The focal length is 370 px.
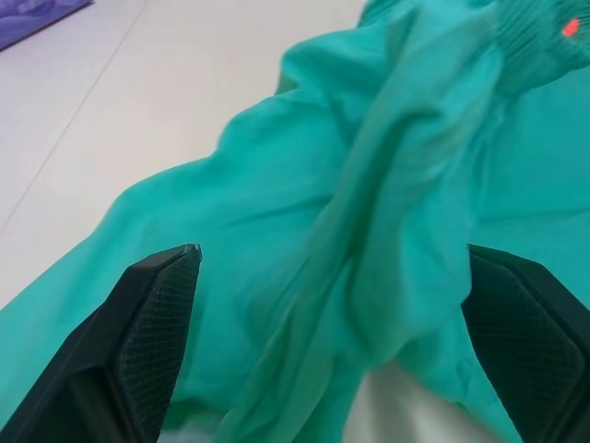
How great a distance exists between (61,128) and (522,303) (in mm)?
311

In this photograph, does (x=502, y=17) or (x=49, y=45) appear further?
(x=49, y=45)

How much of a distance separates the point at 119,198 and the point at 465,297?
15.0 centimetres

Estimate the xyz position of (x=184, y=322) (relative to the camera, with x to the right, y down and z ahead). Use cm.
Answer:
(-2.8, 2.5, 9.1)

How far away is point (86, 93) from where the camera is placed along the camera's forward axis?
0.295 metres

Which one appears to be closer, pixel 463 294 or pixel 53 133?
pixel 463 294

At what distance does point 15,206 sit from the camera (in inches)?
9.12

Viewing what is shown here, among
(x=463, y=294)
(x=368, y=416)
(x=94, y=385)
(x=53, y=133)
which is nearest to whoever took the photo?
(x=94, y=385)

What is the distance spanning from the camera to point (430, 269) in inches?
3.02

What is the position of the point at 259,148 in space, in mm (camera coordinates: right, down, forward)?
(-16, -35, 166)

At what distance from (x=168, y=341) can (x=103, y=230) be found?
0.099 metres

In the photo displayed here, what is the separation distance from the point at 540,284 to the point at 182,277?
0.078 m

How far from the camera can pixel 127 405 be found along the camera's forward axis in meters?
0.061

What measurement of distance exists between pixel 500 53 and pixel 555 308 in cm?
5.8

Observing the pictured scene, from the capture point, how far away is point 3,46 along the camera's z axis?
342 mm

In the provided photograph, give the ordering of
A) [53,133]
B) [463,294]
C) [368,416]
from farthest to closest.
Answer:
[53,133] → [368,416] → [463,294]

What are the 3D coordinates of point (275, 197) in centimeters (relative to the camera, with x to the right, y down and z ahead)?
(-0.8, -1.1, 15.3)

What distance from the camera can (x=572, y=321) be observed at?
62mm

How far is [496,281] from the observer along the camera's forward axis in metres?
0.078

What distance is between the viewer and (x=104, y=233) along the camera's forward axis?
0.156 metres

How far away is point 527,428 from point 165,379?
0.073m

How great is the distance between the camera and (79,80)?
30.8cm

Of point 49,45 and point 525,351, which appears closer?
point 525,351
